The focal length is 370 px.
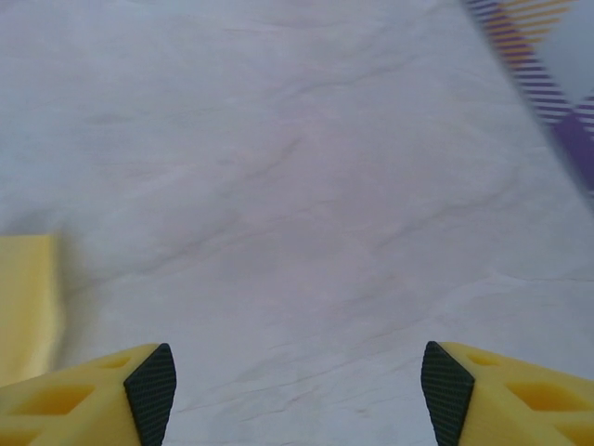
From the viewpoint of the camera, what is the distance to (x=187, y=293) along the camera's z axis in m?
0.279

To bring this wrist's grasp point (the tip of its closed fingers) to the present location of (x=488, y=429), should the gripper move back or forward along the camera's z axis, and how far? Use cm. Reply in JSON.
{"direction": "back", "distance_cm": 3.0}

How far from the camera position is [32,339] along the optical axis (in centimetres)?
25.5

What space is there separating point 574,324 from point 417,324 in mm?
130

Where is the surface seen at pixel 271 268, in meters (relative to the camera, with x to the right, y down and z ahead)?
(-0.017, 0.036, 0.291)

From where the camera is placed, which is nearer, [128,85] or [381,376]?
[381,376]

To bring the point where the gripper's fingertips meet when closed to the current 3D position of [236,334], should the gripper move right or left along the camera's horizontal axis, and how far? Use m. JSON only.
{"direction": "left", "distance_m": 0.043}

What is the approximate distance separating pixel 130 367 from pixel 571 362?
330 millimetres

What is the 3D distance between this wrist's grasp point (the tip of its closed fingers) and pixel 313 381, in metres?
0.186

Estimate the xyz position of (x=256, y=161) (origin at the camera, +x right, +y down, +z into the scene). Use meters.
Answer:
(-0.032, -0.057, 0.328)

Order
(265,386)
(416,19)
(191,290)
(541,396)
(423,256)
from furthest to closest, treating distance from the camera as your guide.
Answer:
1. (416,19)
2. (423,256)
3. (191,290)
4. (265,386)
5. (541,396)

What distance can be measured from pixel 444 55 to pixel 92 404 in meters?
0.443

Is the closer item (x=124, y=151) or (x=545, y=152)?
(x=124, y=151)

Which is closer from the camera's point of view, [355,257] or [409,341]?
[409,341]

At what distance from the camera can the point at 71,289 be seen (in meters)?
0.274

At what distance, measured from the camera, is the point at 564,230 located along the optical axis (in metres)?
0.323

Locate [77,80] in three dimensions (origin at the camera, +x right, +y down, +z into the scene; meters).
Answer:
(-0.205, -0.137, 0.344)

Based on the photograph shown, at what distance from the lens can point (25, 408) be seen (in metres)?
0.063

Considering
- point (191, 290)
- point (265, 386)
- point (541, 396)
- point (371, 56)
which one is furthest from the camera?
point (371, 56)

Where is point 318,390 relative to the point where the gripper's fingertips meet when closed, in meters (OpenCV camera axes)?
(0.017, 0.084, 0.166)

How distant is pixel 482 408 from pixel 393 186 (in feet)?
0.910

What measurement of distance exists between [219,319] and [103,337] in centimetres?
8.4

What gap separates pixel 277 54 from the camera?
37.7 centimetres

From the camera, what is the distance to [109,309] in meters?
0.270

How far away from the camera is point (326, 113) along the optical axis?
352 mm

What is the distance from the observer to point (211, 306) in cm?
27.7

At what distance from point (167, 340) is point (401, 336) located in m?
0.175
